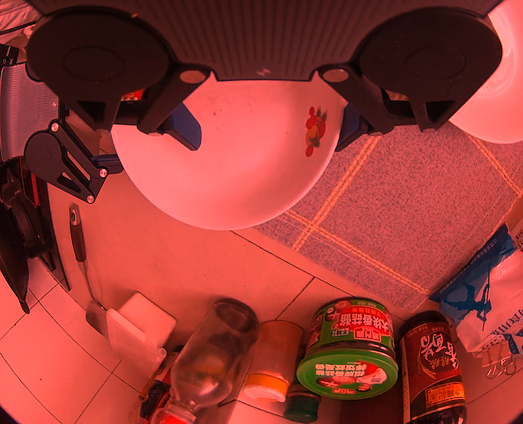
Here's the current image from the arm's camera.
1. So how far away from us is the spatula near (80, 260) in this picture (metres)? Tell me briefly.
About 0.345 metres from the camera.
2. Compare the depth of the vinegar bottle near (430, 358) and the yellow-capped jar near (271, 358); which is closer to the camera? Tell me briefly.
The vinegar bottle sits closer.
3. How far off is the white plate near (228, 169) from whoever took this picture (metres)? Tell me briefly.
Roughly 0.171 metres.
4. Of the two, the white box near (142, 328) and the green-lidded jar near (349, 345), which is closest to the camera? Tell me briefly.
The nearer one is the green-lidded jar.
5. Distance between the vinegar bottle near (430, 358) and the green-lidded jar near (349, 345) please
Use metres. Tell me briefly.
0.094 metres or so.
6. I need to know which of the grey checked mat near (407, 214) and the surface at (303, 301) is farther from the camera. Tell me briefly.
Probably the surface at (303, 301).
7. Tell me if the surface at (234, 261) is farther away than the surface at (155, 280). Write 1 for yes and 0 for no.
0
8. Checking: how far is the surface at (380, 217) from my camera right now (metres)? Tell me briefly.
Looks like 0.189 metres.
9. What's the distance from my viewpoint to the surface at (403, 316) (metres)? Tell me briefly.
Somewhere near 0.222 metres.
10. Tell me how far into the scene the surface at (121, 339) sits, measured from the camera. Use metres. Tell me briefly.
It's roughly 0.309 metres from the lens.
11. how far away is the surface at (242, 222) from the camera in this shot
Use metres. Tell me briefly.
Its depth is about 0.157 metres.
